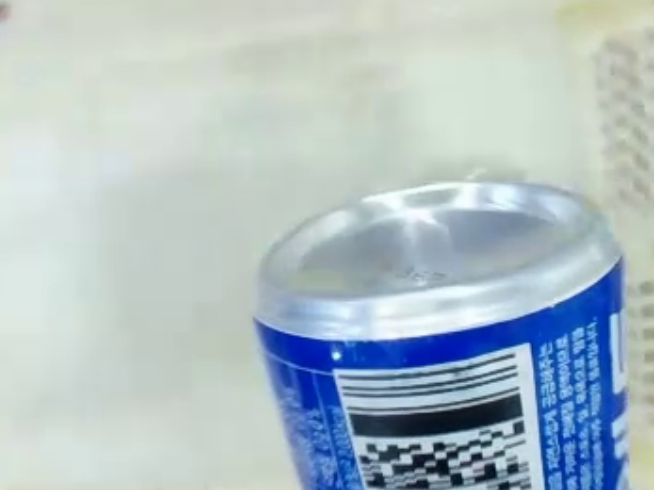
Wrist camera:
1. I'm trying to figure out how much farther back point (2, 217) is than point (590, 228). Any idea? Report lengths in inches. Return JSON.
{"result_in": 10}
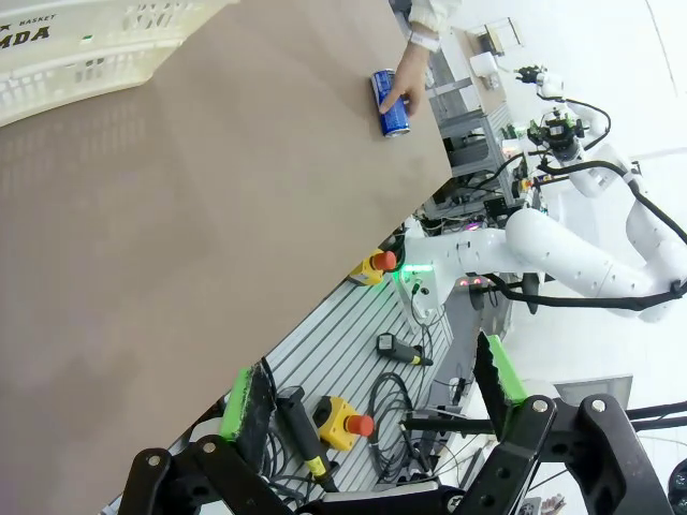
2. I'm trying to figure out how much farther back point (353, 457) is than point (166, 222). Any idea? Report lengths in inches. Return JSON.
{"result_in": 16}
